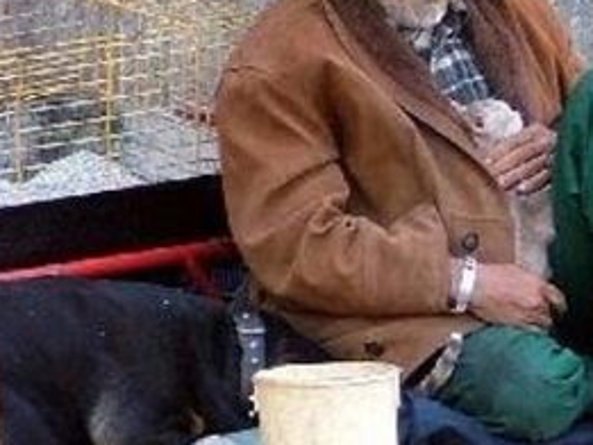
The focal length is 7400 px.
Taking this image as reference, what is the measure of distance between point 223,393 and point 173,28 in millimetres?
1079

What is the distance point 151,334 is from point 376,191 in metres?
0.50

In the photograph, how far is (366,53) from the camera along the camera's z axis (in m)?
14.0

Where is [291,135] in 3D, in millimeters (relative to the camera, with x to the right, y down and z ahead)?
(-8, -163, 13790)

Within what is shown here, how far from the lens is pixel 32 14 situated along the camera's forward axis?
15311 mm

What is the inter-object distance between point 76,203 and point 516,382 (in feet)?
3.74

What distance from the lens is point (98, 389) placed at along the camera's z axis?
13.8 meters

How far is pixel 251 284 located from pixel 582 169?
811mm

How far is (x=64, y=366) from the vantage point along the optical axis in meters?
13.7

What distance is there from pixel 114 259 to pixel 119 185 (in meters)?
0.15

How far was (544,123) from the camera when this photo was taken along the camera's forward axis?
14.4 meters

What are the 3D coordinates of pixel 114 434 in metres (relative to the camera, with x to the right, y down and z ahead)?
(-0.34, 0.40, 13.86)

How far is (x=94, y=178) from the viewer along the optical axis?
1451cm

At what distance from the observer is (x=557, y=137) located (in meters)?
14.2

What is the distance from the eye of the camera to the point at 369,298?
13.8m

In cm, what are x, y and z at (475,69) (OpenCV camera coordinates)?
(35, -30, 1439)

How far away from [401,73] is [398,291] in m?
0.46

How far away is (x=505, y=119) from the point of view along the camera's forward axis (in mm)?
14245
